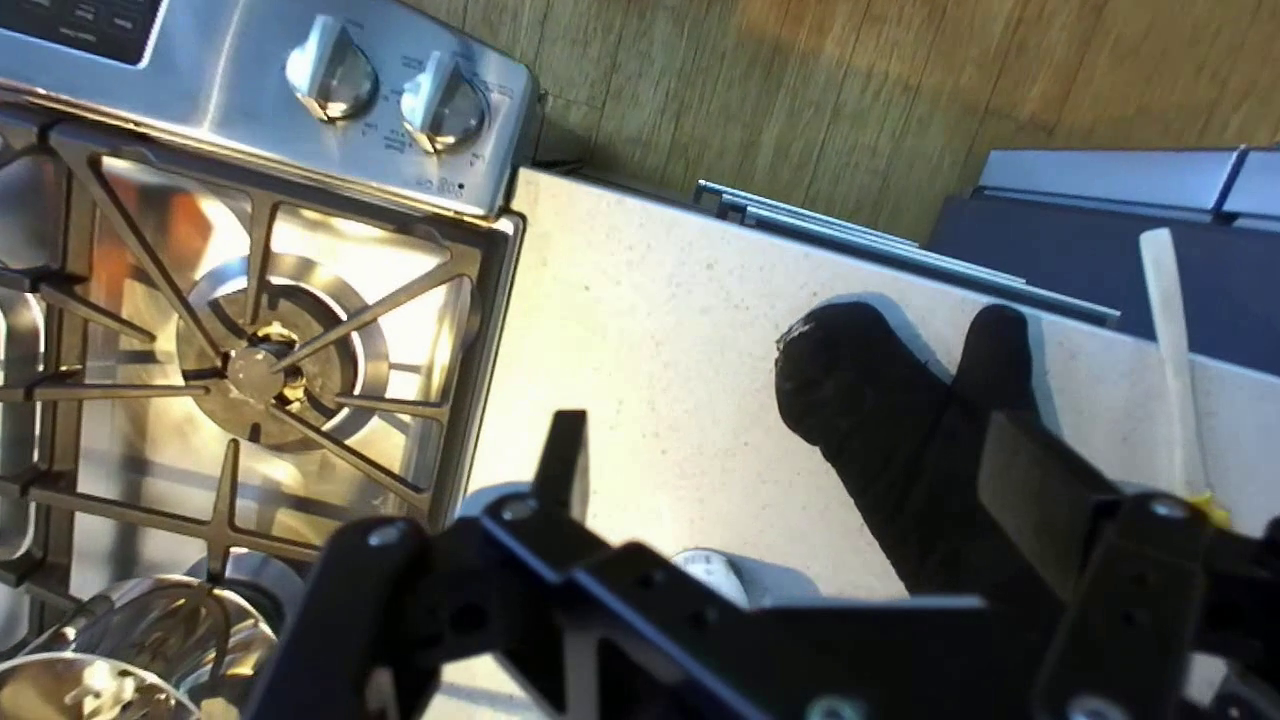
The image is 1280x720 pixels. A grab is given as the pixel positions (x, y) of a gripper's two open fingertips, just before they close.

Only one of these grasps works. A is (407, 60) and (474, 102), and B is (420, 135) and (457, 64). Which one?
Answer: A

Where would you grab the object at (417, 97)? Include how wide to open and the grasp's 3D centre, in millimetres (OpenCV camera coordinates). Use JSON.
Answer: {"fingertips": [[415, 158], [453, 35]], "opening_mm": 80, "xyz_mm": [-134, -168, 466]}

